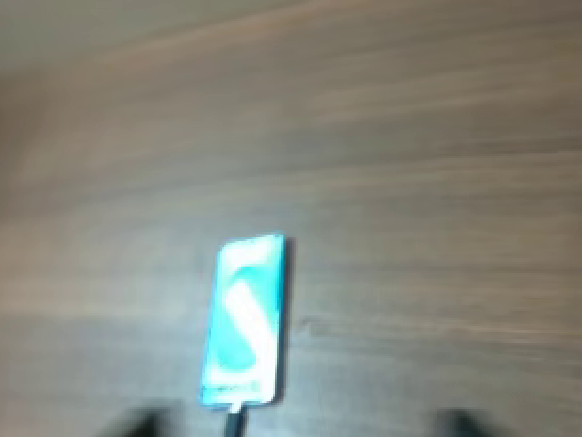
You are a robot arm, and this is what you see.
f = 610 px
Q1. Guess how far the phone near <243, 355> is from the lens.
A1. Around 500 millimetres

